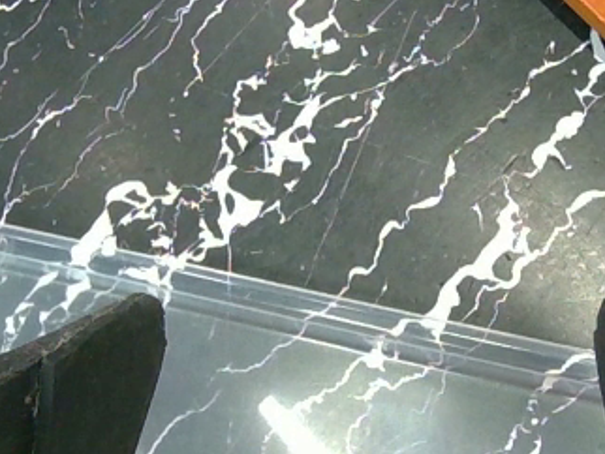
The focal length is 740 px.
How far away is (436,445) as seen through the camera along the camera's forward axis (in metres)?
0.291

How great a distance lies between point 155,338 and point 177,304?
7.30 inches

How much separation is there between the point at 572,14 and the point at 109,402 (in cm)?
25.2

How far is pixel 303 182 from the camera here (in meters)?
0.324

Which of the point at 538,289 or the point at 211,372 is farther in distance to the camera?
the point at 211,372

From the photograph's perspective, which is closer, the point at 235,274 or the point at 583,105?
the point at 583,105

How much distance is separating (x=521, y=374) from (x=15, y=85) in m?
0.270

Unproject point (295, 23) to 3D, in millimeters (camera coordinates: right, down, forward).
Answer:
(-2, -91, 335)

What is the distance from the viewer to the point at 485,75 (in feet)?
1.000

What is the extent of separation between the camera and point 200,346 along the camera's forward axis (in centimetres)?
32.8

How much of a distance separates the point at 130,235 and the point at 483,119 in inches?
6.49

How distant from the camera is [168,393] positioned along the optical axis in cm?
33.0

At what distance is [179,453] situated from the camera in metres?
0.325

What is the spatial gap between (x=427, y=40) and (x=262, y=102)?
7.8 centimetres

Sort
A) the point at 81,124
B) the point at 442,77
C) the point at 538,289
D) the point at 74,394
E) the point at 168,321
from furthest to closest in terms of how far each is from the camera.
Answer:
the point at 81,124
the point at 168,321
the point at 442,77
the point at 538,289
the point at 74,394

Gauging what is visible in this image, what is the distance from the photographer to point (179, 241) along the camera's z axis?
1.109 ft

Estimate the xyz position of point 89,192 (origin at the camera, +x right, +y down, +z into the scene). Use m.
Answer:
(-0.096, -0.016, 0.355)

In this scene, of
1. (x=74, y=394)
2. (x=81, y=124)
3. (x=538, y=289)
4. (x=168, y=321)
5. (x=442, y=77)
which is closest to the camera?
(x=74, y=394)

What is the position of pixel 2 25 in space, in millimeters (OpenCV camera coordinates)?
(-143, -98, 382)

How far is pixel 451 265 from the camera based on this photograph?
299mm

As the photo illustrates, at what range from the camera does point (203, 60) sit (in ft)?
1.136

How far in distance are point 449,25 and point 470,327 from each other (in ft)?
0.424

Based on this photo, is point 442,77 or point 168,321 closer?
point 442,77
